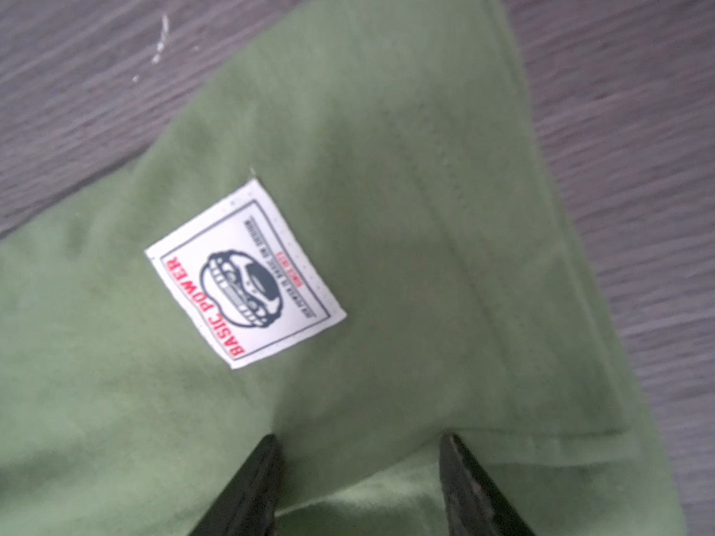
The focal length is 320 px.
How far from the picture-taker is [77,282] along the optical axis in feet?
0.308

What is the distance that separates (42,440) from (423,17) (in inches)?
6.38

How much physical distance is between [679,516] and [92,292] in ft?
0.590

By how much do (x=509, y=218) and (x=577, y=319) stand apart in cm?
3.2

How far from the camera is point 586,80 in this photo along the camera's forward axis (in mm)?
71

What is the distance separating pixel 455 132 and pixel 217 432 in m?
0.107

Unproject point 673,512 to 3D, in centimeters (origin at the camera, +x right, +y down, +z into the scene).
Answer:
(9.1, 6.5, 8.7)

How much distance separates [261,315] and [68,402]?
7.0cm

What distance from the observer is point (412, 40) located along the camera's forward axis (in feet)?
0.235

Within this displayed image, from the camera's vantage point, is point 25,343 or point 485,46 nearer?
point 485,46

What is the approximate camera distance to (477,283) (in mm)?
82

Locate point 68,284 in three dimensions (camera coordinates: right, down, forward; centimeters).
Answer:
(-8.4, 0.4, 9.5)

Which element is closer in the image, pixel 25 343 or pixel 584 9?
pixel 584 9

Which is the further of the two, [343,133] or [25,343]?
[25,343]

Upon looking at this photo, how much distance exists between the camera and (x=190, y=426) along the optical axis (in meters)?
0.100

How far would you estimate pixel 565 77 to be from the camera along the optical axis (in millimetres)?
72

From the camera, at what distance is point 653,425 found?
8.4cm

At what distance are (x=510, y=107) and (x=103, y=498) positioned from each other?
0.543ft

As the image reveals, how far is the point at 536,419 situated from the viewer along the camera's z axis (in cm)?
8.7

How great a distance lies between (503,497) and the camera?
69mm

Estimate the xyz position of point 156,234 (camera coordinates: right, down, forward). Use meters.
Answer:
(-0.054, -0.008, 0.087)
